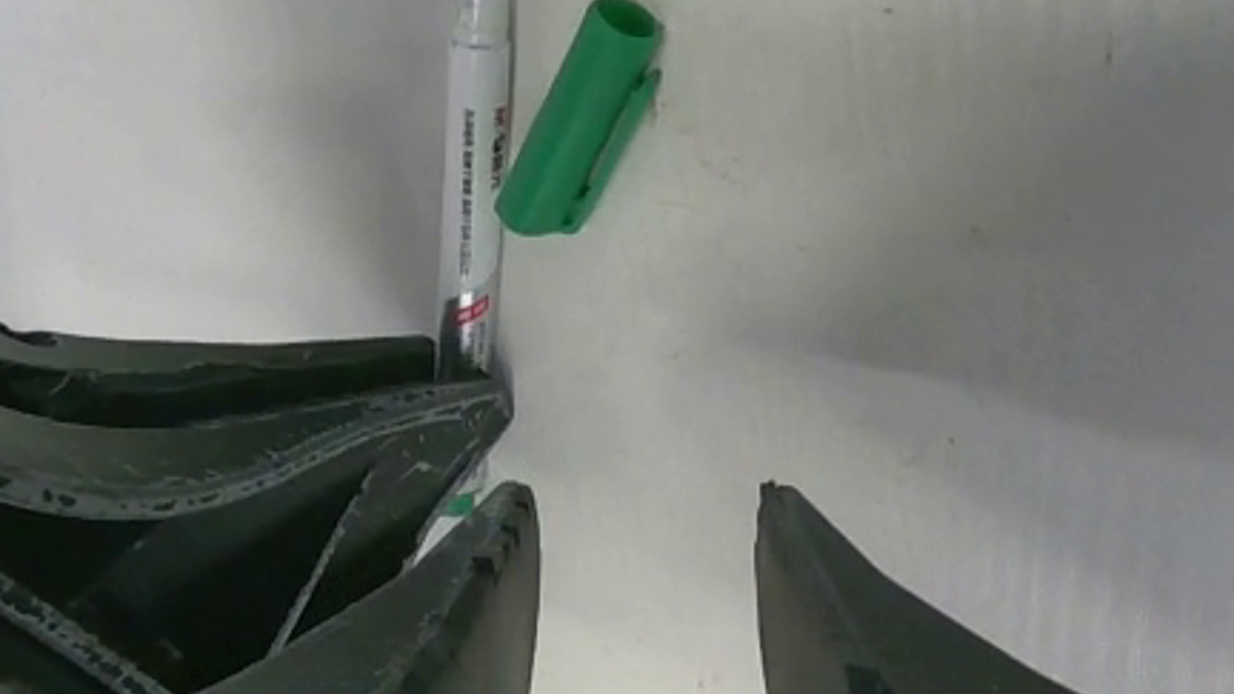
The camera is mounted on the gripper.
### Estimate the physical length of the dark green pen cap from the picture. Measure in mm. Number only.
39

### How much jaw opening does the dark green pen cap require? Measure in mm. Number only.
14

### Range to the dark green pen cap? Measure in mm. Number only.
162

